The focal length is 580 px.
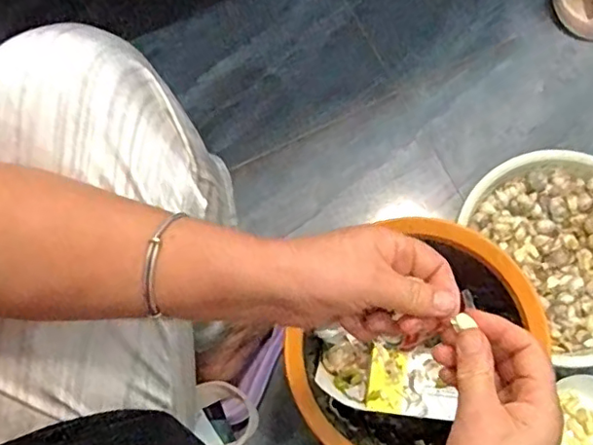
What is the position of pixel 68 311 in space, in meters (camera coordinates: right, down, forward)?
(-0.140, 0.056, 0.374)

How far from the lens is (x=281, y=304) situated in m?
0.355

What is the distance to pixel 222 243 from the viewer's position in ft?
1.178

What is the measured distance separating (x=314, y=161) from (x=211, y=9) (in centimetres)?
32.0

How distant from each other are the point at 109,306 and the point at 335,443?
30.4 cm

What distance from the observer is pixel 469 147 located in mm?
917

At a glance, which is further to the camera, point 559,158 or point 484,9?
point 484,9

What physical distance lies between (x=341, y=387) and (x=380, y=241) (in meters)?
0.371

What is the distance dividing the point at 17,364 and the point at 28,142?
0.505 feet

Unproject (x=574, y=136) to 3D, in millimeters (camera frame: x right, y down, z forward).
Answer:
(446, -137, 905)

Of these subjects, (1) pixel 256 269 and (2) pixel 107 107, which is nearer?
(1) pixel 256 269

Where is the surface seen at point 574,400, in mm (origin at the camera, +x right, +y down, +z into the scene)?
(388, 249, 769)

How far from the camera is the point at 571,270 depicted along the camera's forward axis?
2.558 ft

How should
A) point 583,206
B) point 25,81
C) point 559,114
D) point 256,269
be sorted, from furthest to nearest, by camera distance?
point 559,114 → point 583,206 → point 25,81 → point 256,269

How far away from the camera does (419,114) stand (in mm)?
945

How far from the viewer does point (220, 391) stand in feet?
1.862

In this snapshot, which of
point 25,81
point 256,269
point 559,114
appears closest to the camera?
point 256,269

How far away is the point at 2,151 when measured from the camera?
0.407 metres

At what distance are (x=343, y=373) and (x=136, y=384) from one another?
30.8 cm

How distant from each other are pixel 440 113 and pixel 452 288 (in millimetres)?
632

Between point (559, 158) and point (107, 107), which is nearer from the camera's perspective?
point (107, 107)

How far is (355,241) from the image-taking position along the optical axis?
35.8 cm

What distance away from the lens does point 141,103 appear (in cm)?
43.3
